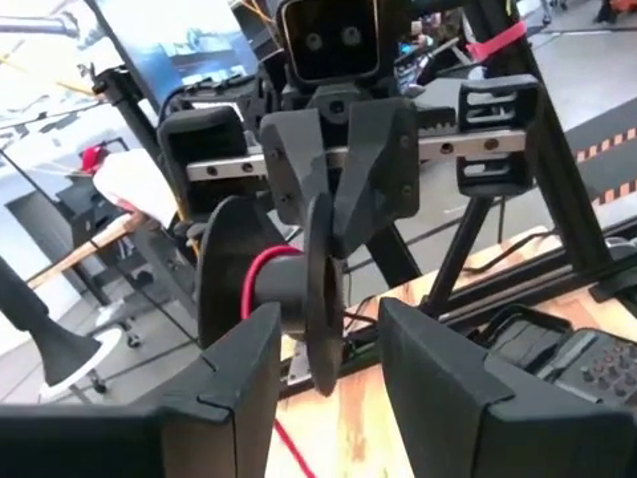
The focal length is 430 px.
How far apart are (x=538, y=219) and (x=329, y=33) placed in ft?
7.231

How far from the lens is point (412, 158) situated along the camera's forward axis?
0.197 meters

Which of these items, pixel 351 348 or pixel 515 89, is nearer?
pixel 515 89

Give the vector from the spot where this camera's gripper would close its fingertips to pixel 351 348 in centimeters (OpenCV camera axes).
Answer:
(4.4, 14.6, 54.5)

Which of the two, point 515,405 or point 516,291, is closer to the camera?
point 515,405

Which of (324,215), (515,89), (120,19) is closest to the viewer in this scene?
(324,215)

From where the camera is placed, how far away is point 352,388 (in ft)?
1.992

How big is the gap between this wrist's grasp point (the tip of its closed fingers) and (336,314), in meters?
0.046

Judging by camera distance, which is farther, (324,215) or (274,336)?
(324,215)

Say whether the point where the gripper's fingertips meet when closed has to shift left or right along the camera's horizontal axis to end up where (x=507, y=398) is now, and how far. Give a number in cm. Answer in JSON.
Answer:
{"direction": "right", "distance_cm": 2.1}

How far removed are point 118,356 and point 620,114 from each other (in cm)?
388.6

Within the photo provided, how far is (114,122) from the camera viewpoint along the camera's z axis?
4612 millimetres

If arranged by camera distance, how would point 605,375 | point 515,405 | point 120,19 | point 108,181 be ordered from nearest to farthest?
point 515,405 < point 605,375 < point 120,19 < point 108,181

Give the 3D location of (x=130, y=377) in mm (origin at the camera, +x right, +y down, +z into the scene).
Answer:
(-1345, 993, 2991)

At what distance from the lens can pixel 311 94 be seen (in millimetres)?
222

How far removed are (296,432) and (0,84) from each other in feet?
16.031

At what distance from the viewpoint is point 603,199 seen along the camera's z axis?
193.4 centimetres

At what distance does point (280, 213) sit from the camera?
0.714ft

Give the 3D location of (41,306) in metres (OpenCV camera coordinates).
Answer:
(-1.177, 0.285, 1.756)

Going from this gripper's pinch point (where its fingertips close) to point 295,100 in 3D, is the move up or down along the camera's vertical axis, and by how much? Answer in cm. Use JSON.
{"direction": "up", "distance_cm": 9.2}

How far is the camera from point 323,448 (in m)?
0.539

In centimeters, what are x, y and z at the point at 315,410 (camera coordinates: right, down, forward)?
(-0.5, 24.5, 61.0)

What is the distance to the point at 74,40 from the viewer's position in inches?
148.19

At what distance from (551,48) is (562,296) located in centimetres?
505.0

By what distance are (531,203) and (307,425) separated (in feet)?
6.821

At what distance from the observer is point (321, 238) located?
0.486 feet

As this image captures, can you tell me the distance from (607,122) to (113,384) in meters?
3.625
